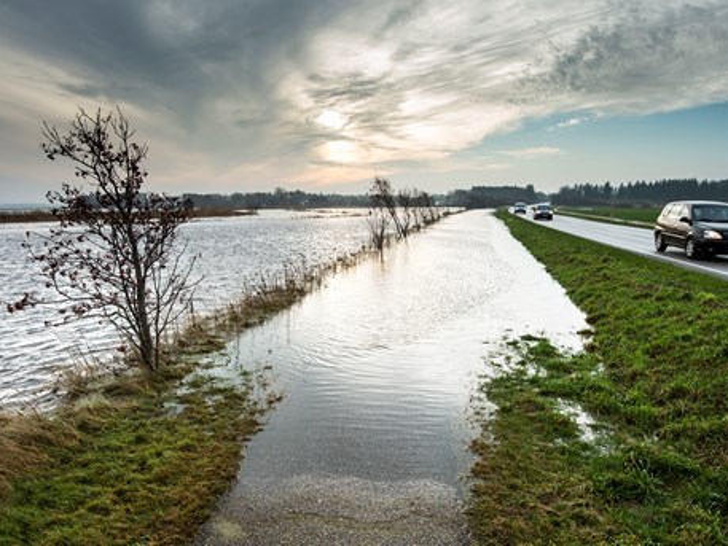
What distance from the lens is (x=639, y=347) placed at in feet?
29.1

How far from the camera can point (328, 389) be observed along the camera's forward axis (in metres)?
8.27

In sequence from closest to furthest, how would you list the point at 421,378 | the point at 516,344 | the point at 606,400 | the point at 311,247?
the point at 606,400
the point at 421,378
the point at 516,344
the point at 311,247

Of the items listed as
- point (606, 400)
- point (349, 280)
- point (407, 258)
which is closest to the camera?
point (606, 400)

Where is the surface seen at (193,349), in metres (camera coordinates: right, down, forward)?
(-3.95, 1.78, 10.99)

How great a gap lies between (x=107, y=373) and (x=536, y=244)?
27706 millimetres

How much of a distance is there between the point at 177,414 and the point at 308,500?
10.8ft

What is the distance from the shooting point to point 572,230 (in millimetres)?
39758

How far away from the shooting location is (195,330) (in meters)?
12.3

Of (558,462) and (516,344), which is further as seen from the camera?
(516,344)

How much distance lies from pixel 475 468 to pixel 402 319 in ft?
26.5

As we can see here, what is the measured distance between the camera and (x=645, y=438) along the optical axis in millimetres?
5729

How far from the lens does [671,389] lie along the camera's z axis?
22.2ft

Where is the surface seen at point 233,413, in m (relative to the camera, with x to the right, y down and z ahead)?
(-2.01, 2.18, 7.29)

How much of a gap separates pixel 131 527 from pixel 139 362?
554 centimetres

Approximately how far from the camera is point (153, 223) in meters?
8.83

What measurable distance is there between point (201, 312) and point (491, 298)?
958 centimetres

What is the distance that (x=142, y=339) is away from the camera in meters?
8.95

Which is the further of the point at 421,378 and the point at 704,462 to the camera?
the point at 421,378

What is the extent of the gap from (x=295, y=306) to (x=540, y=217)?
54.2 metres

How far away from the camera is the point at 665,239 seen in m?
20.0

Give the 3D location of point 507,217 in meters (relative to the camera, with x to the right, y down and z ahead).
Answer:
(24.68, -9.54, 78.75)

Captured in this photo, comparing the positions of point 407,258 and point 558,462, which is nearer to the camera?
point 558,462
